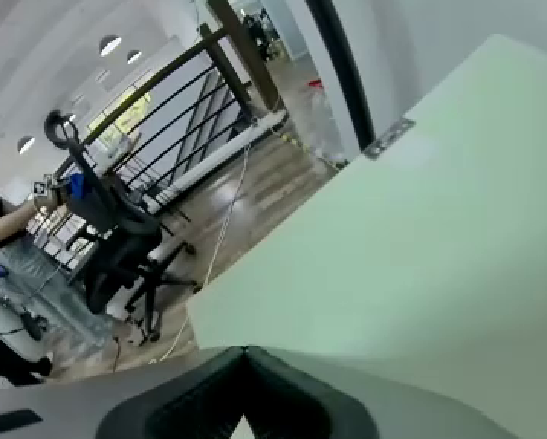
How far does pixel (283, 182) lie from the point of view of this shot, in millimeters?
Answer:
1526 mm
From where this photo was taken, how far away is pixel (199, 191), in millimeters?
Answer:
1983 mm
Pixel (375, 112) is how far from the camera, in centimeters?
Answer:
77.7 cm
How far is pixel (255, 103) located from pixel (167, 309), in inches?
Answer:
81.8 in
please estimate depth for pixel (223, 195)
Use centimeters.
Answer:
175.4 cm
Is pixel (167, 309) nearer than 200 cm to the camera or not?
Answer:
yep
